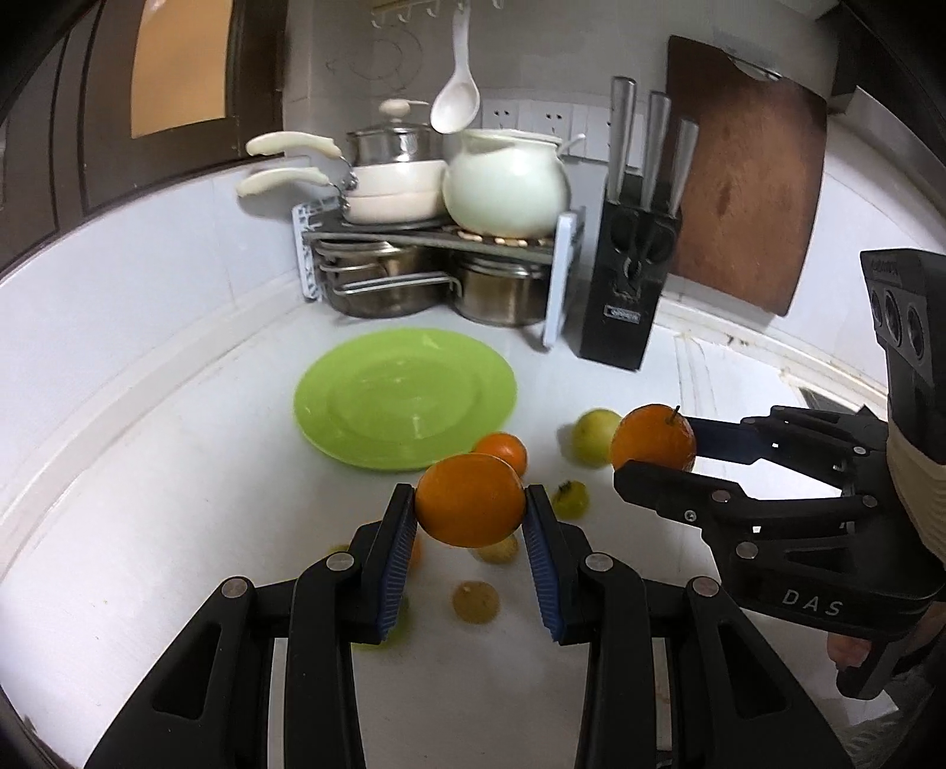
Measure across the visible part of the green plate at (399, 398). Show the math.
Physical size ≈ 21.6 cm
Edges: (294, 399), (515, 399)
Size in the image = 515 - 294 = 221 px
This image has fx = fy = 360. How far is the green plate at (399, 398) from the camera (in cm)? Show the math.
Distance = focal length * physical size / size in the image = 360 * 21.6 / 221 = 35.2 cm
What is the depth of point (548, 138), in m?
0.314
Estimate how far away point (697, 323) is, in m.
0.506
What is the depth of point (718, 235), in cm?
39.9
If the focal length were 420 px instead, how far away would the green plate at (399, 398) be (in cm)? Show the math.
Distance = focal length * physical size / size in the image = 420 * 21.6 / 221 = 41.0 cm
